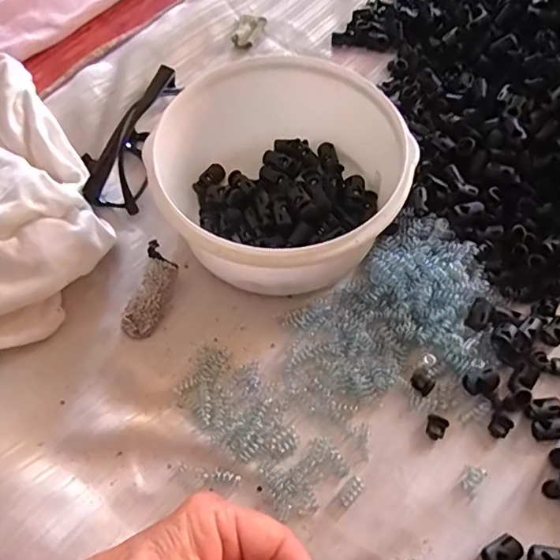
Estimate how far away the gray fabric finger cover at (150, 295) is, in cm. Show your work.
Endpoints: (159, 245), (127, 335)
Real size ≈ 6.4 cm
Size in the image = sqrt((159 - 127)^2 + (335 - 245)^2) = 96 px
Focal length ≈ 510 px
Depth = focal length * real size / size in the image = 510 * 6.4 / 96 = 34.0 cm
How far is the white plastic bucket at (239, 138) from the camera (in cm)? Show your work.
Endpoints: (143, 159), (419, 159)
Real size ≈ 18.7 cm
Size in the image = 419 - 143 = 276 px
Depth = focal length * real size / size in the image = 510 * 18.7 / 276 = 34.6 cm
